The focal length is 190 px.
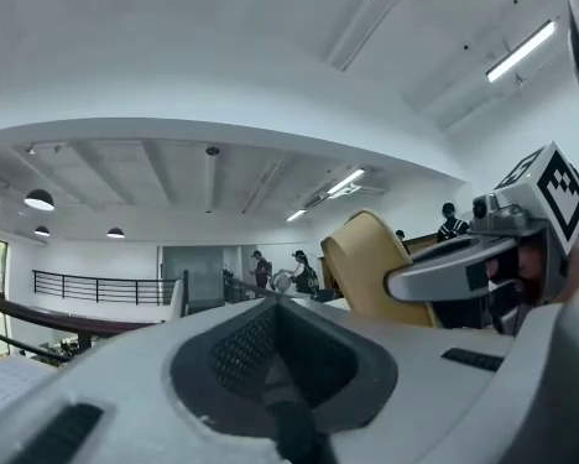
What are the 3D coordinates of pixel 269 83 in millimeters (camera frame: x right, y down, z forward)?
(-160, -1282, 1322)

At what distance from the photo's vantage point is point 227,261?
22.517ft

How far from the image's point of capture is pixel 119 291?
185.71 inches

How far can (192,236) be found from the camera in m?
6.126

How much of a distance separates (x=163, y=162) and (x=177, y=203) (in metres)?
2.420

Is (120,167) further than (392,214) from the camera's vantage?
No

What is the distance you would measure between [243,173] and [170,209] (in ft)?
11.087

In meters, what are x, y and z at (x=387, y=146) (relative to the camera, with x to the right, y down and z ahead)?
(1.075, -0.888, 1.781)

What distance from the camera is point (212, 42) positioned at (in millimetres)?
1179

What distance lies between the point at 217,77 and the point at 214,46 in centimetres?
53.6

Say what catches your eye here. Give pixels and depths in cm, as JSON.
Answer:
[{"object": "dish", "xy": [365, 265], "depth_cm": 16.3}]

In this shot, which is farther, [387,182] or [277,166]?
[387,182]

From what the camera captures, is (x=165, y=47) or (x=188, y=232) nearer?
(x=165, y=47)

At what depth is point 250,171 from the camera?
447.0 centimetres

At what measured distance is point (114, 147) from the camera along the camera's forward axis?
8.719 feet

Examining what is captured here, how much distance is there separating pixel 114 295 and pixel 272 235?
6.039 meters

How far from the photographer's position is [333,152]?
5.199ft

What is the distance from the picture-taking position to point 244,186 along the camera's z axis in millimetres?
5214
